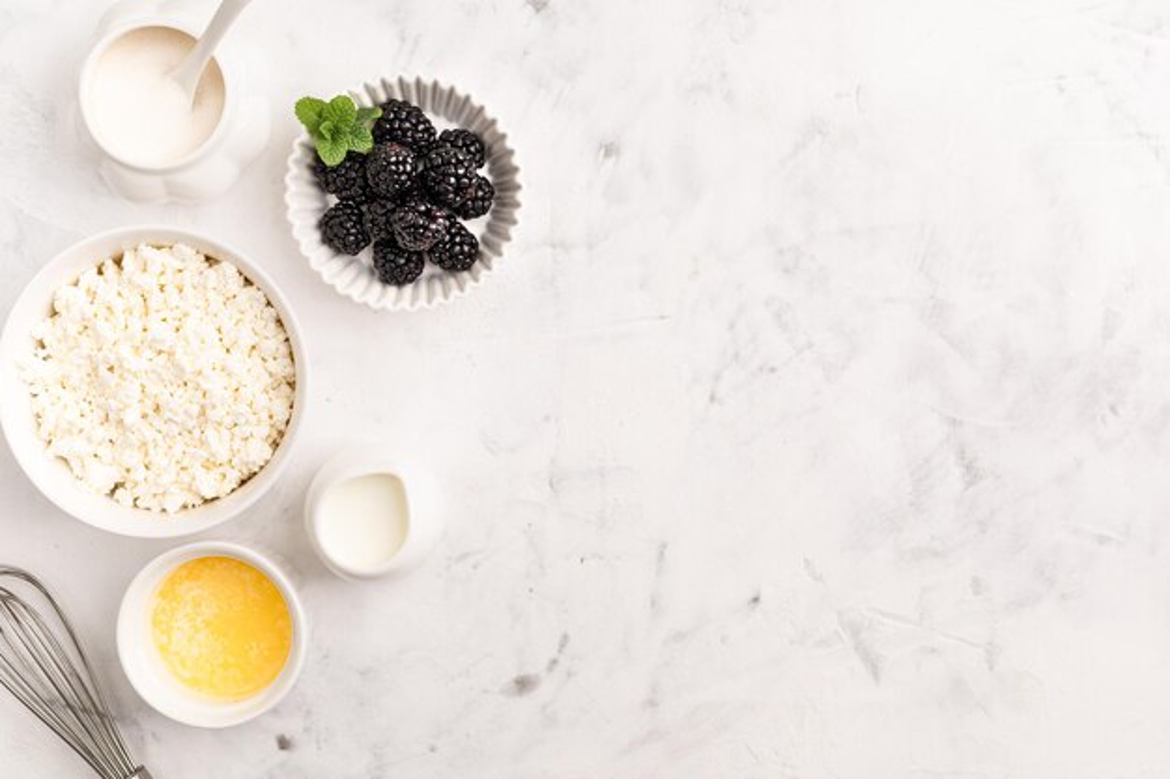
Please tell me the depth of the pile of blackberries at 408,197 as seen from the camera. Its depth is about 30.5 inches.
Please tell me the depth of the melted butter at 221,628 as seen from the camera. Its depth is about 31.4 inches.
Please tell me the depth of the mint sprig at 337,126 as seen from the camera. Its depth is about 30.2 inches.
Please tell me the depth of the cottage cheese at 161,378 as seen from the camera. Its depth is about 30.1 inches.
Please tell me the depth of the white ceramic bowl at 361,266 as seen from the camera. Its depth is about 31.6 inches.
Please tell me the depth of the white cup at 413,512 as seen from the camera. Its depth is about 30.7 inches.
